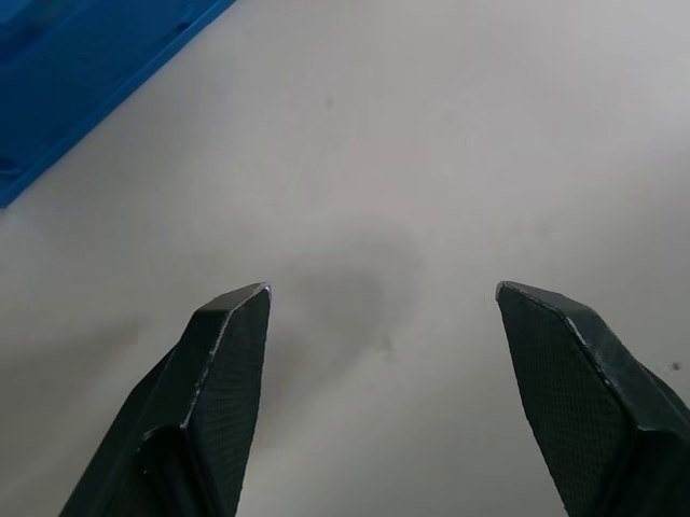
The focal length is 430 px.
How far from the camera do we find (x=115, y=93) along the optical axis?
0.132 metres

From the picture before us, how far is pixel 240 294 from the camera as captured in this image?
0.093 meters

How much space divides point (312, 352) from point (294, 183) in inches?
2.05

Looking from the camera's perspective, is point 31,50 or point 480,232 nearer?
point 31,50

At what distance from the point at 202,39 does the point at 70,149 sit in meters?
0.056

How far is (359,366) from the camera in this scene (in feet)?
0.400

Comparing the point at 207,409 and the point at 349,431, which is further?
the point at 349,431

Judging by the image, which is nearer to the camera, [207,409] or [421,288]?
[207,409]

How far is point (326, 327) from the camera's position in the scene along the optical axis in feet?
0.406

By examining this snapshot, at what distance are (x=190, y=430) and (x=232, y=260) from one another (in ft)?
0.243

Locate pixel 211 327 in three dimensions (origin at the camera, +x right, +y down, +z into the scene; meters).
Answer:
(-0.022, 0.011, 0.072)

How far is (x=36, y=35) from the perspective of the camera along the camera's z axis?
3.93 inches

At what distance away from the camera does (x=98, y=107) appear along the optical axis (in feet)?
0.429

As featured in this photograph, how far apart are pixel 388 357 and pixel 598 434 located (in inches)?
2.56

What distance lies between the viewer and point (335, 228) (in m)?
0.131

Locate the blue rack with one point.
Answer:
[76,75]

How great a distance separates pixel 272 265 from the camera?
0.127 m

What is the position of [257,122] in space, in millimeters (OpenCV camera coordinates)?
(-28, -45, 136)
